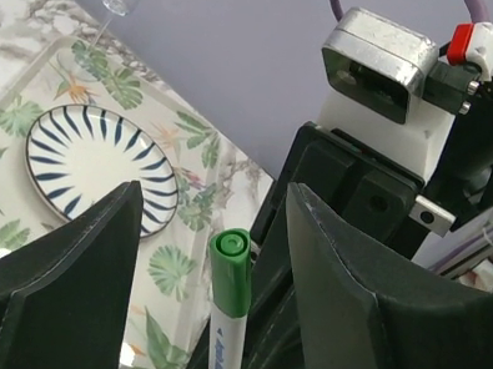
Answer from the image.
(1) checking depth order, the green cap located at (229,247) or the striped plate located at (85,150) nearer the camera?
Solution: the green cap
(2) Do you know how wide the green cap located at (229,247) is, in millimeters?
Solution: 11 millimeters
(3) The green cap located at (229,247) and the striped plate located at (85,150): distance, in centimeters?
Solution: 50.8 centimeters
